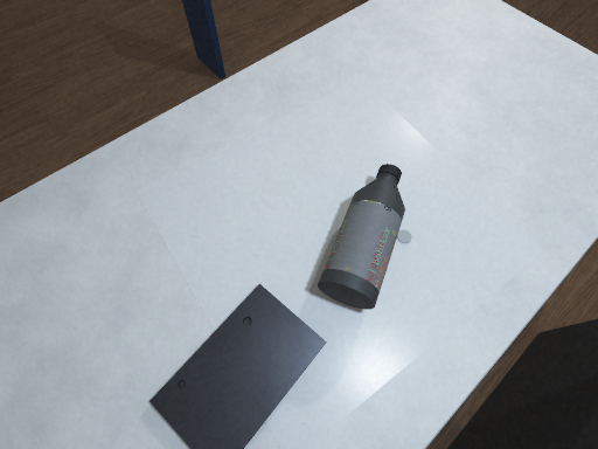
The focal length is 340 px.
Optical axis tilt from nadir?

26°

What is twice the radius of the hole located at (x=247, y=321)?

0.010 m

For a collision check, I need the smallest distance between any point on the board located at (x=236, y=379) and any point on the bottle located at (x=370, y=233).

0.040 m

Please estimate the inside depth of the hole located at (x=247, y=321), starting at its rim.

0.007 m

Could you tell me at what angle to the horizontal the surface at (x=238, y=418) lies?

0°

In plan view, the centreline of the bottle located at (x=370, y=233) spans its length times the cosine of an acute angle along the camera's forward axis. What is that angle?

19°

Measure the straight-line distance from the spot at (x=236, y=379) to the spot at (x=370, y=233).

0.210 m

